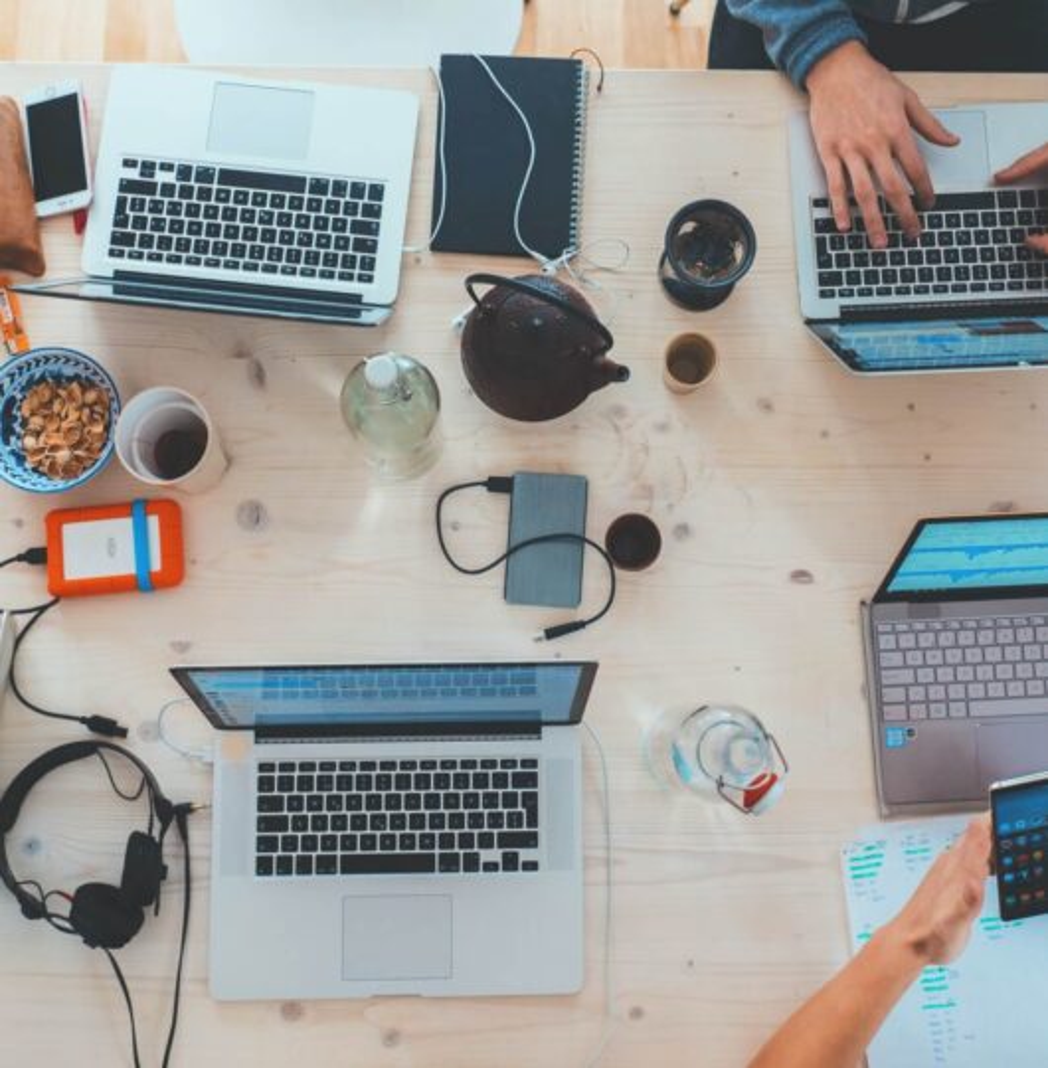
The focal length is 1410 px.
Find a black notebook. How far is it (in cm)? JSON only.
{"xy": [509, 155], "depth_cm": 146.9}
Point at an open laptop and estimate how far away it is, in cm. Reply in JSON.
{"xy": [394, 829], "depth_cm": 136.9}
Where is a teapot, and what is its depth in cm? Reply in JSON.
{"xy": [534, 347], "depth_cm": 128.1}
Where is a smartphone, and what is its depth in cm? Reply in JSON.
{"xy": [58, 147], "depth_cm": 144.1}
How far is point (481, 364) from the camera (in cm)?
132.1
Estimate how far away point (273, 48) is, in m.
1.767
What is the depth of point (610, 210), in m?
1.481
